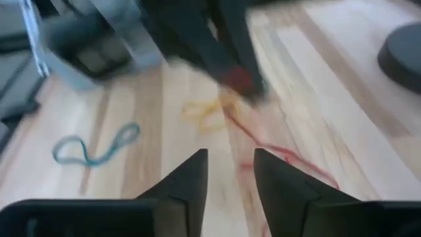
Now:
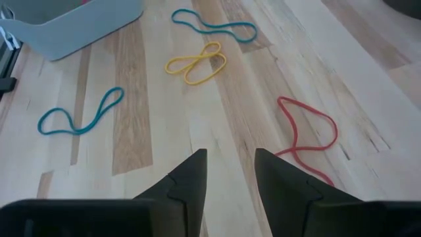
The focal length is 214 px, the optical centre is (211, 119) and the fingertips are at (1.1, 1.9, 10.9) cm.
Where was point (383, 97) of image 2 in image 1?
[385, 164]
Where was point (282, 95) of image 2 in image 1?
[288, 149]
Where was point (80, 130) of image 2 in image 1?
[93, 161]
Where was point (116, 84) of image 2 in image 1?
[133, 121]
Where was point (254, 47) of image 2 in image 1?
[266, 102]
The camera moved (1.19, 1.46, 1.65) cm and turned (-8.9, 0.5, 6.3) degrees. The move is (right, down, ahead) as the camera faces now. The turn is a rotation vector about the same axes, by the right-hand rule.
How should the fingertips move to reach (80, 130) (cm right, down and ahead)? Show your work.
Match in image 1: (93, 161)
Lens distortion: small
Corrected for the turn = (93, 161) rotated by (8.9, -0.5, -6.3) degrees = (97, 140)
Shift in x = 97 − 80 = 17 px
Pixels from centre = 97 − 211 = -114 px
Depth = (focal length × move right − pixels from centre × move ahead) ÷ shift = (214 × 1.19 − (-114) × 1.65) ÷ 17 = (254.66 − (-188.1)) ÷ 17 = 442.76 ÷ 17 = 26.0 cm
Right of the camera = (x − centre x) × depth ÷ focal length = (80 − 211) × 26.0 ÷ 214 = -15.9 cm
Down from the camera = (y − centre y) × depth ÷ focal length = (130 − 119) × 26.0 ÷ 214 = 1.3 cm
From the fingertips = (right, down, depth) − fingertips = (-15.9, 1.3, 26.0) − (1.1, 1.9, 10.9) = (-17.0, -0.6, 15.1) cm
If I closed now, would that point be between the fingertips? no
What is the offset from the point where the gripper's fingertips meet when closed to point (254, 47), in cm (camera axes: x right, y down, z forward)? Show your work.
Match in image 1: (266, 102)
Lens distortion: small
Corrected for the turn = (266, 102) rotated by (8.9, -0.5, -6.3) degrees = (261, 62)
Shift in y = 62 − 47 = 15 px
Pixels from centre = 62 − 119 = -57 px
Depth = (focal length × move down − pixels from centre × move ahead) ÷ shift = (214 × 1.46 − (-57) × 1.65) ÷ 15 = (312.44 − (-94.05)) ÷ 15 = 406.49 ÷ 15 = 27.1 cm
Right of the camera = (x − centre x) × depth ÷ focal length = (254 − 211) × 27.1 ÷ 214 = 5.4 cm
Down from the camera = (y − centre y) × depth ÷ focal length = (47 − 119) × 27.1 ÷ 214 = -9.1 cm
From the fingertips = (right, down, depth) − fingertips = (5.4, -9.1, 27.1) − (1.1, 1.9, 10.9) = (4.3, -11.0, 16.2) cm
If I closed now, would that point be between the fingertips? no
